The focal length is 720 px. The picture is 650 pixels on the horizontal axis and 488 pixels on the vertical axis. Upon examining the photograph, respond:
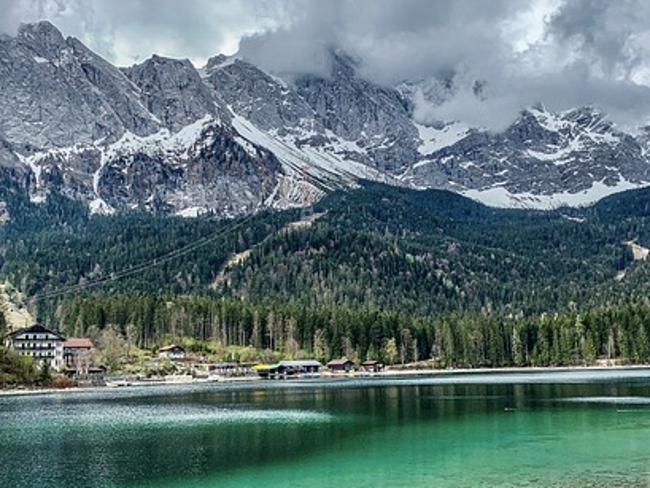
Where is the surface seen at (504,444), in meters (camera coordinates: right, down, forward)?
(12.74, 14.25, 50.40)

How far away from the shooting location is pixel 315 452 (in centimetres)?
4754

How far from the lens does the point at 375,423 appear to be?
65.4 metres

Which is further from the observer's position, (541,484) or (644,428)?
(644,428)

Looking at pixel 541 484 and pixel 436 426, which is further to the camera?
pixel 436 426

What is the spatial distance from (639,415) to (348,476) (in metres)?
40.8

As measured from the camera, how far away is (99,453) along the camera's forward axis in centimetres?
4800

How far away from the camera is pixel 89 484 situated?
37.3 m

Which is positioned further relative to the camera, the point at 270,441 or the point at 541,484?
the point at 270,441

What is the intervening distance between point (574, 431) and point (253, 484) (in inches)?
1219

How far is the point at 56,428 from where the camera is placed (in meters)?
63.6

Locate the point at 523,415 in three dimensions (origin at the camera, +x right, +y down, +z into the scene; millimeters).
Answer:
(19532, 16940, 69948)

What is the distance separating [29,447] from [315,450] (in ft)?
67.0

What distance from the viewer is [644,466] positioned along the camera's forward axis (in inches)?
1579

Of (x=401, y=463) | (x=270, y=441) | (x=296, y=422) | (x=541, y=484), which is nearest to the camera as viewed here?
(x=541, y=484)

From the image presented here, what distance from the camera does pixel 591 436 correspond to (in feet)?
176

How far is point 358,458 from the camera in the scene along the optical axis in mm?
44552

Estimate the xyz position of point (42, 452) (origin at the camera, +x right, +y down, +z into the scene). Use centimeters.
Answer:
(-1905, 1409, 4834)

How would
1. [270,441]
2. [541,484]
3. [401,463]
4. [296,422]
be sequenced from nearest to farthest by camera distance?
[541,484] < [401,463] < [270,441] < [296,422]

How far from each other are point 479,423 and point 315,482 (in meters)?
30.2

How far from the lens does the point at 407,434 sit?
5642 centimetres

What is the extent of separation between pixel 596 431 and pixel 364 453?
21243 mm

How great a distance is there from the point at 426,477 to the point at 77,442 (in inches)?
1134
